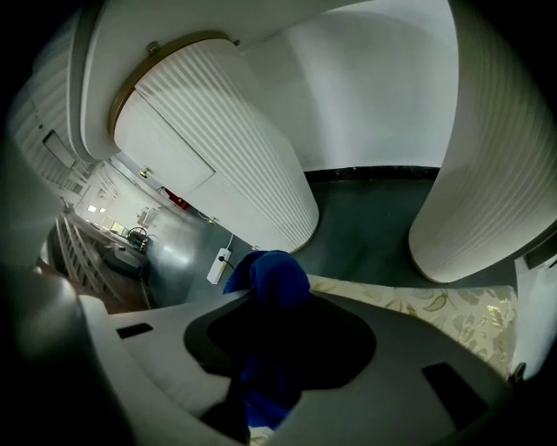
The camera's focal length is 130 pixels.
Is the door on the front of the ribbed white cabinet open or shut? The cabinet door is shut.
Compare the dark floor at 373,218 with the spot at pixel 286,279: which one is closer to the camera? spot at pixel 286,279
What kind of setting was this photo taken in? It was taken indoors, in a room with white walls and a dark floor.
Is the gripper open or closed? Closed on something blue
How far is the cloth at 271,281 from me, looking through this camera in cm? 9.0
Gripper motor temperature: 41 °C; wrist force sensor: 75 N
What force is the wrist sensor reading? The wrist force sensor is reading 75 N.
